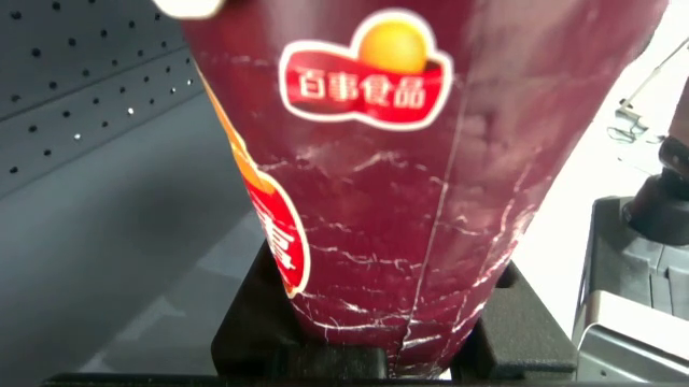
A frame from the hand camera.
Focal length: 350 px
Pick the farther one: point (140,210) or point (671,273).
point (671,273)

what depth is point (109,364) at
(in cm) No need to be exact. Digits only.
21

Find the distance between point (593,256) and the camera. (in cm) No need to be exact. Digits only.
45

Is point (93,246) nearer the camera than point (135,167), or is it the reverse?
point (93,246)

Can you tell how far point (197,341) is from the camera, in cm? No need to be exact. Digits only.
22

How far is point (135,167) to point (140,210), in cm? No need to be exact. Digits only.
5

